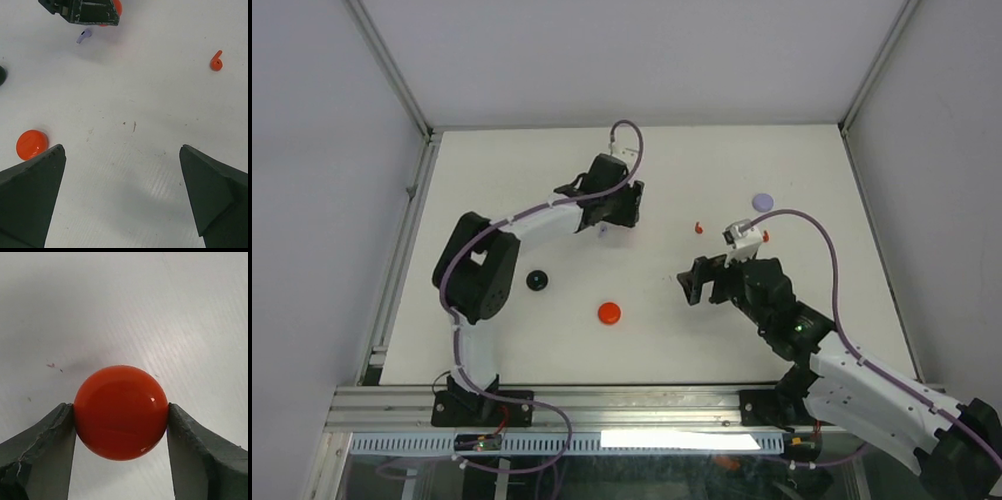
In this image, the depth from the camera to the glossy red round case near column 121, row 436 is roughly 13.2cm.
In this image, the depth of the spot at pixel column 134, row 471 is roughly 20.3cm.
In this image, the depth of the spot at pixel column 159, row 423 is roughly 13.4cm.
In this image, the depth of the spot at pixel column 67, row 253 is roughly 18.0cm.
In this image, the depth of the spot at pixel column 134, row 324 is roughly 19.1cm.
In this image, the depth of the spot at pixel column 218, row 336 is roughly 20.0cm.
